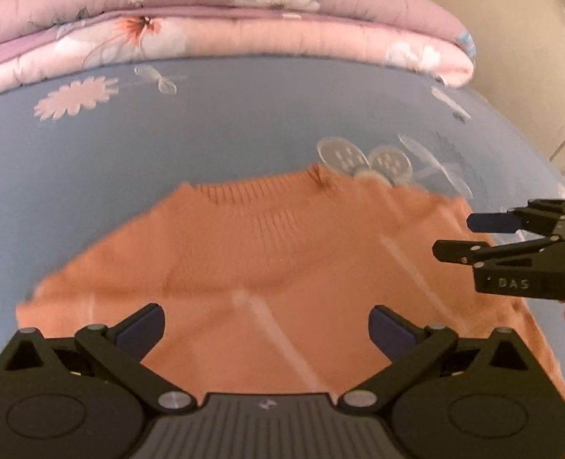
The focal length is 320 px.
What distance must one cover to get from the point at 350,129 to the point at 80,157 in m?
0.366

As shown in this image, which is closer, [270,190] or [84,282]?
[84,282]

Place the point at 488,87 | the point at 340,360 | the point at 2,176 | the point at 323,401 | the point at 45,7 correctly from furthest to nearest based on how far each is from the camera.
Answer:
the point at 488,87 → the point at 45,7 → the point at 2,176 → the point at 340,360 → the point at 323,401

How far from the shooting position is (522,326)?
26.7 centimetres

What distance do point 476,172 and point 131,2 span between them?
650 millimetres

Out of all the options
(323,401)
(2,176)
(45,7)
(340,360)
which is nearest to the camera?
(323,401)

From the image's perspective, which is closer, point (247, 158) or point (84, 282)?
point (84, 282)

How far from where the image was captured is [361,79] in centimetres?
58.1

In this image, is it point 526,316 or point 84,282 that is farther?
point 526,316

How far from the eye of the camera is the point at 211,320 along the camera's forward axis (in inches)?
8.17

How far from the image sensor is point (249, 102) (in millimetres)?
437

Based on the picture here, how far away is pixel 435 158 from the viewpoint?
0.440m

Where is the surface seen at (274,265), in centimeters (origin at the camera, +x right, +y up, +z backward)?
(-0.7, -2.9, -25.6)

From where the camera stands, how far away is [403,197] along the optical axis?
35.5 cm

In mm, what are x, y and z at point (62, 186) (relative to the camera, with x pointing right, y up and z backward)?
(-235, 47, -277)

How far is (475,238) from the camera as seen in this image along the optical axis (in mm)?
320

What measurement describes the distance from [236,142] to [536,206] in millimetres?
329

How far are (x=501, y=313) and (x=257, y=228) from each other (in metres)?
0.271

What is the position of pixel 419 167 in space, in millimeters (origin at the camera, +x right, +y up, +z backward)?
(197, 89, -415)

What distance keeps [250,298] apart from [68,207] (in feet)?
0.682

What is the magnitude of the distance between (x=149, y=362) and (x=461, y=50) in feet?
3.355

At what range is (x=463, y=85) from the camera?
0.803m

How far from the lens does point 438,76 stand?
735 millimetres
